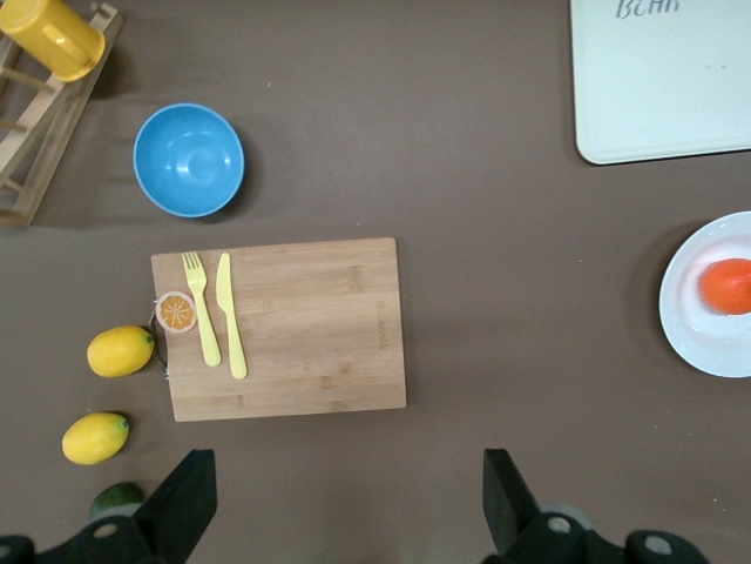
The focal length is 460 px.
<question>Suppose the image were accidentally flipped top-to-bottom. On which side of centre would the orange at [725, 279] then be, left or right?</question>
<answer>right</answer>
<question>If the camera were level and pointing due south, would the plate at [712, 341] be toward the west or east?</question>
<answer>west</answer>
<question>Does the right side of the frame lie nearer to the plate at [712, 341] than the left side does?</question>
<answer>yes</answer>
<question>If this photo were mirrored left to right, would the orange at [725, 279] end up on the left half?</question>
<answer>yes</answer>
